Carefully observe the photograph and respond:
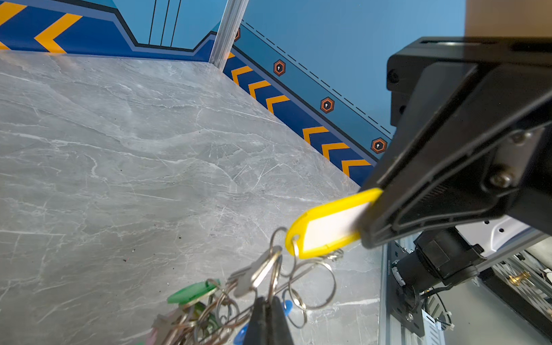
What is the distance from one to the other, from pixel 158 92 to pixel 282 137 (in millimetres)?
325

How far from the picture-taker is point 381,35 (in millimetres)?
628

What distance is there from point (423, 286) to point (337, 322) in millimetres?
208

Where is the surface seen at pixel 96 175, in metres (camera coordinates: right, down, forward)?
(-0.231, 0.004, 0.284)

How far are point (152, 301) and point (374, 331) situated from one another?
0.319 m

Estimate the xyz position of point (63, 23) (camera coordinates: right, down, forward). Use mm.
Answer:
(-401, -263, 420)

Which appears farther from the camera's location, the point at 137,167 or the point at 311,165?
the point at 311,165

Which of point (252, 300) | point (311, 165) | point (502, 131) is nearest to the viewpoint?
point (502, 131)

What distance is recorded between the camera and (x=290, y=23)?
70.7 centimetres

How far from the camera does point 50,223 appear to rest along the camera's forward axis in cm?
22.2

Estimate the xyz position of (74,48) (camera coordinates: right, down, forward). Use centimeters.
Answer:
(-41.5, -23.7, 45.8)

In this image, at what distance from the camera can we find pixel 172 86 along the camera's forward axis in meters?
0.535

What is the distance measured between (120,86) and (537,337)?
45.44 inches

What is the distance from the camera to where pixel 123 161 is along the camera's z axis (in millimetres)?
320

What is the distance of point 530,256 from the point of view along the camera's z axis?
100.6 cm

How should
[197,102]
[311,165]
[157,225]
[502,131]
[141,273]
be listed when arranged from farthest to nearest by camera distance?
[311,165]
[197,102]
[157,225]
[141,273]
[502,131]

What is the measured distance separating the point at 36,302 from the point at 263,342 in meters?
0.232

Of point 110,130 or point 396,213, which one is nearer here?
point 396,213

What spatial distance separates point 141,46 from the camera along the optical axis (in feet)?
1.885

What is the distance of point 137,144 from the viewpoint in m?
0.356

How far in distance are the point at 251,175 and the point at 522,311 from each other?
831 mm

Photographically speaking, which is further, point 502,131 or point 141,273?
point 141,273

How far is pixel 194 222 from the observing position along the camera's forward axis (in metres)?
0.311
